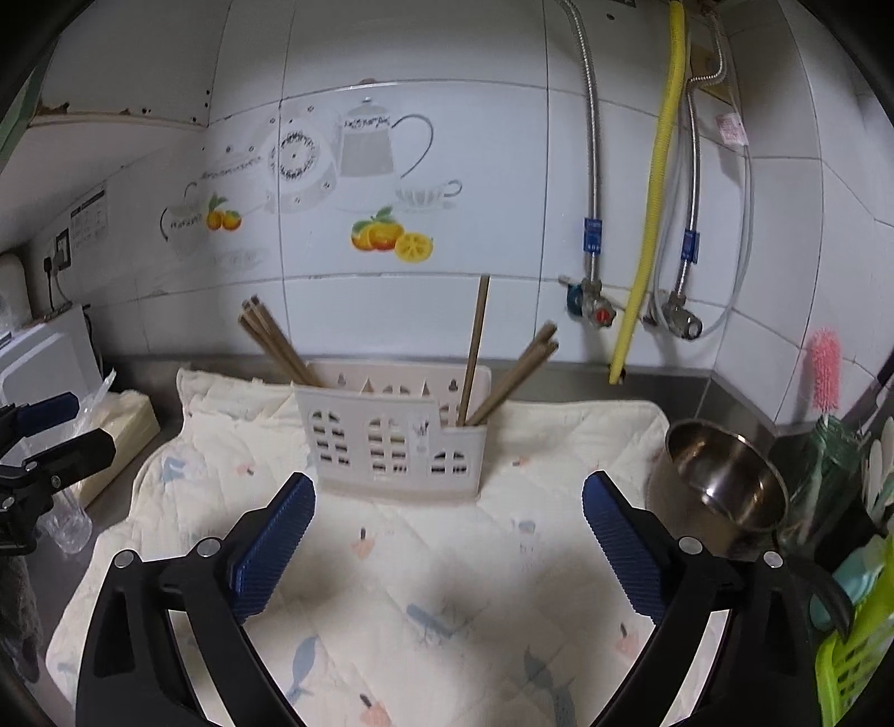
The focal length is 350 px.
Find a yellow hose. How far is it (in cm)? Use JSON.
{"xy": [659, 200], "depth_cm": 29.6}
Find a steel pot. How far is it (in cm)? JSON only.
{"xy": [712, 488], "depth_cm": 33.7}
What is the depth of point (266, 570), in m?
0.072
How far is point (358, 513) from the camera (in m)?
0.351
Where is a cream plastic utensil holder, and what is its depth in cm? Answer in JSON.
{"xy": [383, 435], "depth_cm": 32.6}
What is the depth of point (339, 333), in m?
0.442
